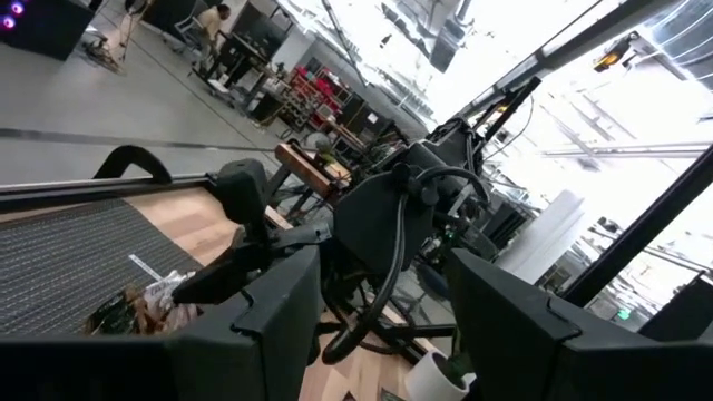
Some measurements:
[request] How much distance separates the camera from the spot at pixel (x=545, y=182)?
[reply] Estimated at 470.3 centimeters.
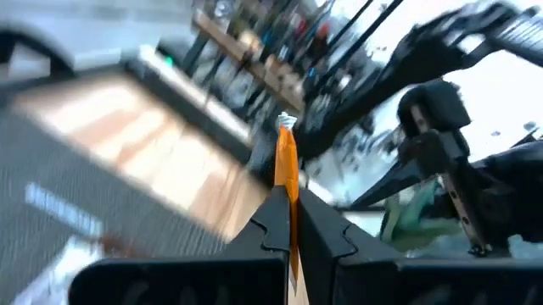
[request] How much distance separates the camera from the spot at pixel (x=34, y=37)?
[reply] Estimated at 34.8 centimeters.
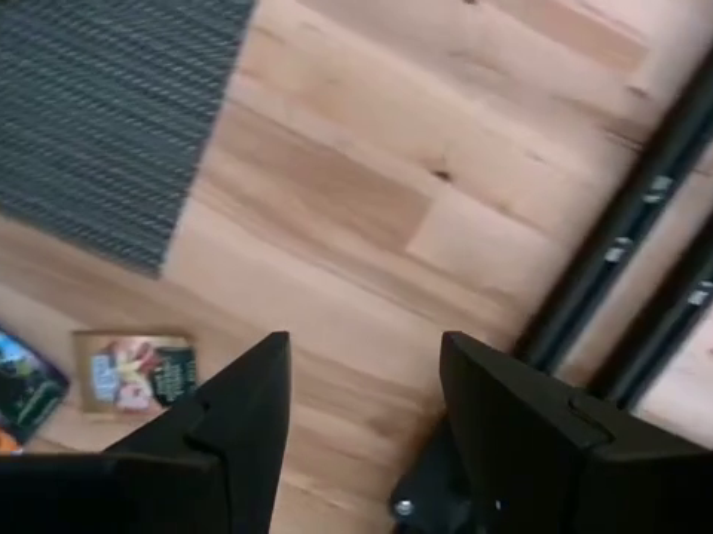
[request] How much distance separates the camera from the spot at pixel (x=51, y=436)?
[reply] Estimated at 30.4 centimeters.
